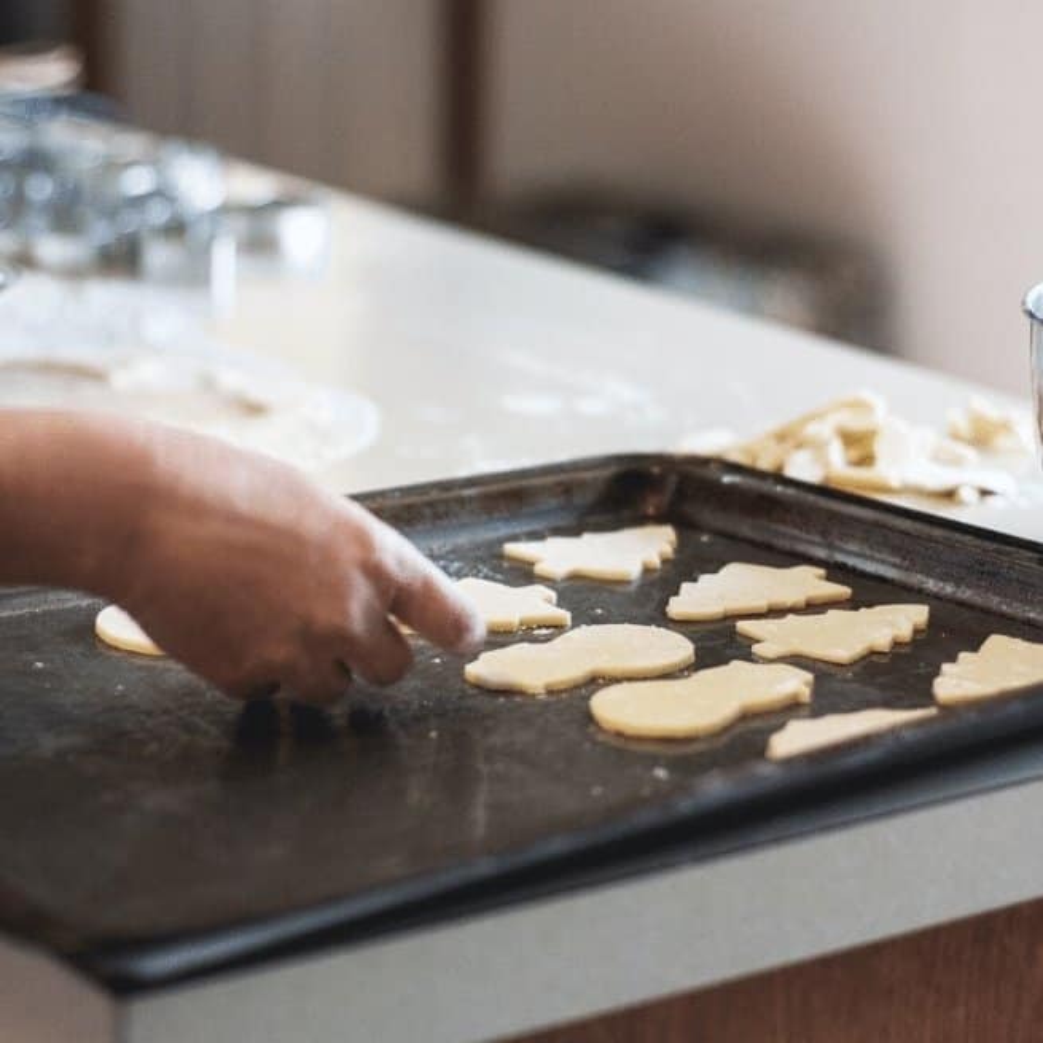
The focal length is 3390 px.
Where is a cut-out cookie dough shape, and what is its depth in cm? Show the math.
Position in the image: (582, 658)
Endpoints: (464, 674), (691, 644)
Size in the image = √((691 − 464)² + (674 − 644)²) = 229 px
Actual size ≈ 8.0 cm
Distance from the camera = focal length × actual size ÷ size in the image = 3390 × 8.0 ÷ 229 = 118.4 cm
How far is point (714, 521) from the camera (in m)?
1.382
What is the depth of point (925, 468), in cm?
147.9
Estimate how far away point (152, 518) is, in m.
1.058
